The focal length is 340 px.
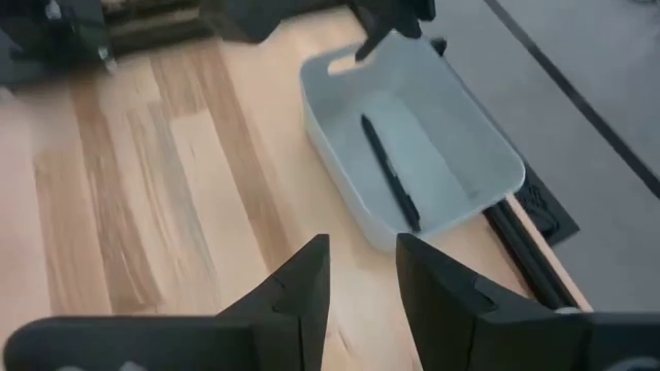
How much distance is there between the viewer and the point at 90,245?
0.299 m

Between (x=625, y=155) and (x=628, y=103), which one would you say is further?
(x=628, y=103)

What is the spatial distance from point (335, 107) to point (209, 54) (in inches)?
6.69

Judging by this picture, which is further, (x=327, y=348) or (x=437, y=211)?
(x=437, y=211)

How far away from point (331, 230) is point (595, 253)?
54.98 inches

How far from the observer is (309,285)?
70 millimetres

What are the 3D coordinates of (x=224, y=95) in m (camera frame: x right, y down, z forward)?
(-0.124, -0.106, 0.383)

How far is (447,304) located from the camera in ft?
0.227

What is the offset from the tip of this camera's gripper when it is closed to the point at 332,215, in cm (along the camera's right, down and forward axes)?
(-1.0, 1.0, 22.6)

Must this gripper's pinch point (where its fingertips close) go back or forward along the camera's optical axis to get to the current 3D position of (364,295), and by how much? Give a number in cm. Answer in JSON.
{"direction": "forward", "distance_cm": 19.7}

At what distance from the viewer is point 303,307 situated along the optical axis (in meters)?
0.062

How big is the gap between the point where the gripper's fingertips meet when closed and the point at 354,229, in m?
0.223

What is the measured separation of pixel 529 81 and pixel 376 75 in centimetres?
161.2

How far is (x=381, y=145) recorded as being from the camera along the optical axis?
36.7 cm

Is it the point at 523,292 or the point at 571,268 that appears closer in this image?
the point at 523,292

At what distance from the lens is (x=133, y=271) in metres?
0.294

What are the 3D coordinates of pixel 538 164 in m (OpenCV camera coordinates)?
(0.890, -0.100, 1.430)

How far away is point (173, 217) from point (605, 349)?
33.5 cm

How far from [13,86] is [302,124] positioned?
0.999 ft

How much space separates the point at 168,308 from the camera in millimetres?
285

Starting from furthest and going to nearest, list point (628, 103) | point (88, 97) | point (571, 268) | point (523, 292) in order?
point (628, 103) > point (571, 268) > point (88, 97) > point (523, 292)

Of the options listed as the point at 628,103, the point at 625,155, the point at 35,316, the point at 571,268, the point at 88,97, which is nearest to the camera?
the point at 35,316

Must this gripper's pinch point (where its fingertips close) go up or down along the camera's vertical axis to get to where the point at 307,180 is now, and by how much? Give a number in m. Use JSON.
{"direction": "up", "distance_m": 0.025}

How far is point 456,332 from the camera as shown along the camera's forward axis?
6.6cm

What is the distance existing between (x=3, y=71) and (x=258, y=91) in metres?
0.253

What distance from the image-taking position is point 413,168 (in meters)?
0.364

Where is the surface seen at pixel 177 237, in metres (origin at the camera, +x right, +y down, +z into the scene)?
(-0.144, 0.047, 0.310)
